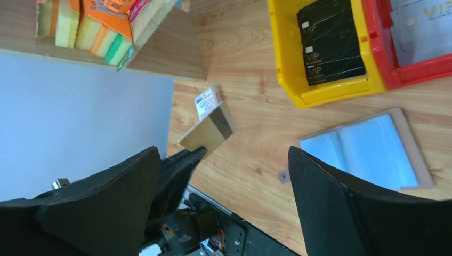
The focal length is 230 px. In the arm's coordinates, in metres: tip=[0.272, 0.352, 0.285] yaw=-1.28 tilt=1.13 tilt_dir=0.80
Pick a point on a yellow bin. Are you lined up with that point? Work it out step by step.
Yellow bin: at (308, 96)
Going straight down, the gripper lands at: (351, 141)
Gap right in the picture ≈ -0.045 m
Gap up in the picture ≈ 0.068 m
Picture right, in the arm's axes = (cos(yaw), sin(yaw)) = (cos(-1.28), sin(-1.28)) = (0.287, -0.958)
Picture up, in the arm's axes = (-sin(yaw), cos(yaw)) = (0.958, 0.287)
Move = gap right × picture right + gap up × picture up = -0.045 × (0.287, -0.958) + 0.068 × (0.958, 0.287) = (0.052, 0.063) m
New position = tip + move = (0.272, 0.352) + (0.052, 0.063) = (0.324, 0.415) m
Length of the move = √(0.052² + 0.063²) = 0.082 m
Lined up (within 0.02 m)? 0.082 ≥ 0.02, so no
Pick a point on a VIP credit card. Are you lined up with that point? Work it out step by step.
VIP credit card: at (344, 69)
Going straight down, the gripper lands at: (351, 141)
Gap right in the picture ≈ -0.005 m
Gap up in the picture ≈ 0.108 m
Picture right, in the arm's axes = (cos(yaw), sin(yaw)) = (cos(-1.28), sin(-1.28)) = (0.287, -0.958)
Picture up, in the arm's axes = (-sin(yaw), cos(yaw)) = (0.958, 0.287)
Move = gap right × picture right + gap up × picture up = -0.005 × (0.287, -0.958) + 0.108 × (0.958, 0.287) = (0.102, 0.036) m
New position = tip + move = (0.272, 0.352) + (0.102, 0.036) = (0.374, 0.388) m
Length of the move = √(0.102² + 0.036²) = 0.108 m
Lined up (within 0.02 m)? 0.108 ≥ 0.02, so no
